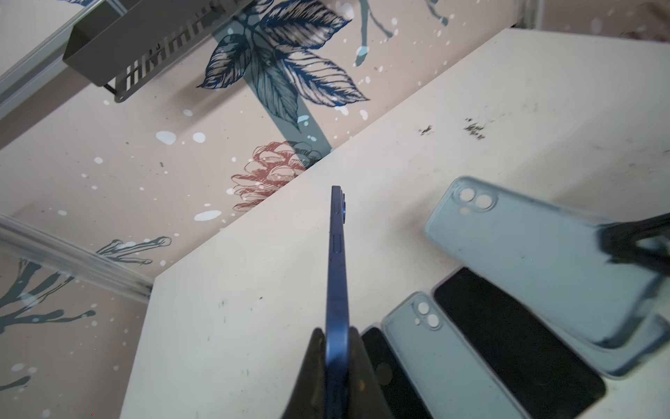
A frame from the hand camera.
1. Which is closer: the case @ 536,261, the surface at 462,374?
case @ 536,261
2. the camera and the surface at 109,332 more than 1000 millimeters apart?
No
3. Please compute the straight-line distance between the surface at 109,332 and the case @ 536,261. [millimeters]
807
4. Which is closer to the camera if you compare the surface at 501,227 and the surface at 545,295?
surface at 545,295
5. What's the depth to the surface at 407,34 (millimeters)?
543
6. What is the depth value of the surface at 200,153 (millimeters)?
538
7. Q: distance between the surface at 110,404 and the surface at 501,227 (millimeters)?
758
